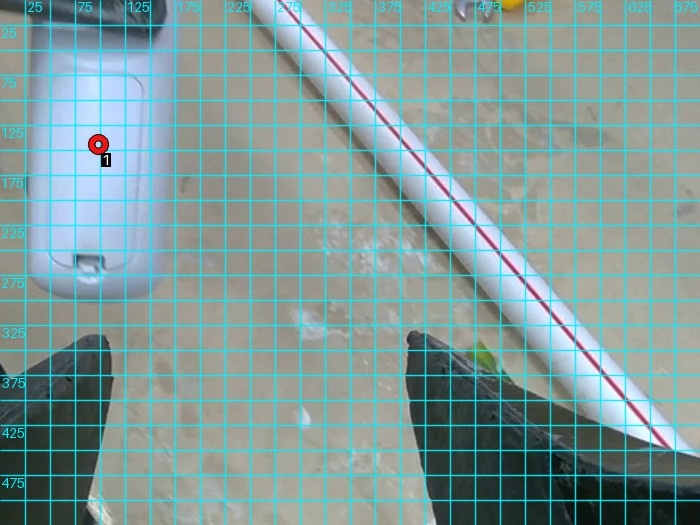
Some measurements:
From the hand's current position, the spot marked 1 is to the left.
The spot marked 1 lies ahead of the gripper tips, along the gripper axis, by 7 centimeters.
